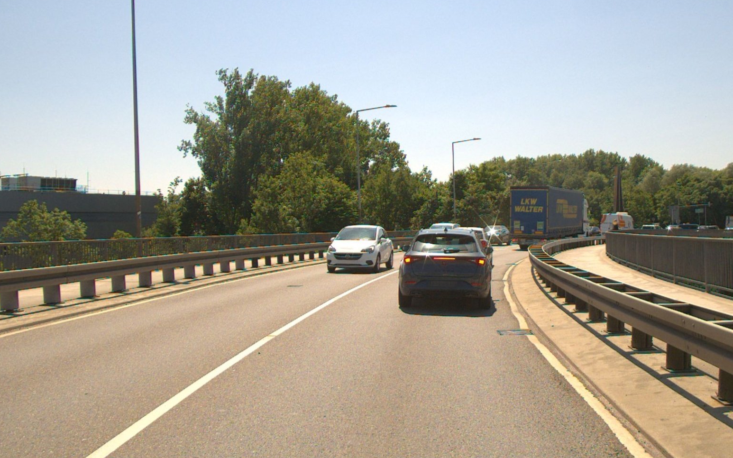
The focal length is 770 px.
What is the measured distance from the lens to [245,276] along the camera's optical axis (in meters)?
22.1

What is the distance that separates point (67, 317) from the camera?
1265 centimetres

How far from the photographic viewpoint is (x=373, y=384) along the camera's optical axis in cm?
737

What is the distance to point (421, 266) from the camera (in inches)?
520

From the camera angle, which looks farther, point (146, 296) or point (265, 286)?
point (265, 286)

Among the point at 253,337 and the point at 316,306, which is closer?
the point at 253,337

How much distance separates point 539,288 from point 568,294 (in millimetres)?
3383

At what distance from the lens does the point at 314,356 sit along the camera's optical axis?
8948 millimetres

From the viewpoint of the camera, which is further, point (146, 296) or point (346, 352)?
point (146, 296)

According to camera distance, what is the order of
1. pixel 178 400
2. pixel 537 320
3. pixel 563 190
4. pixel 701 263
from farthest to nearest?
pixel 563 190, pixel 701 263, pixel 537 320, pixel 178 400

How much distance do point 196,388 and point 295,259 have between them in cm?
2485

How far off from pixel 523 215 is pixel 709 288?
35.3 metres

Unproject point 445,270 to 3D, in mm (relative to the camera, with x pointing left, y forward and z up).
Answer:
(-1373, 13174, -674)

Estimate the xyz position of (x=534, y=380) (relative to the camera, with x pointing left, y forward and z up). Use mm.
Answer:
(-1698, 7679, -1456)

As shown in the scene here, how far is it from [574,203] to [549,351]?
50823 millimetres

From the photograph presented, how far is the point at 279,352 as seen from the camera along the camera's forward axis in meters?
9.19

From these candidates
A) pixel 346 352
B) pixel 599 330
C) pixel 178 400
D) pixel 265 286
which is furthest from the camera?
pixel 265 286

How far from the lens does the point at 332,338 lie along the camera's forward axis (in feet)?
34.0

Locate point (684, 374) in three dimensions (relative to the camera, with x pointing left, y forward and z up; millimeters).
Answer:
(-2947, 6968, -1285)

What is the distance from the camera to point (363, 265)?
24.8 meters

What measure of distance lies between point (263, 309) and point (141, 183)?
38.3ft

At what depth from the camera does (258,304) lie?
1474 centimetres

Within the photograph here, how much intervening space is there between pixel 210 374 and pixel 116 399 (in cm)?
121
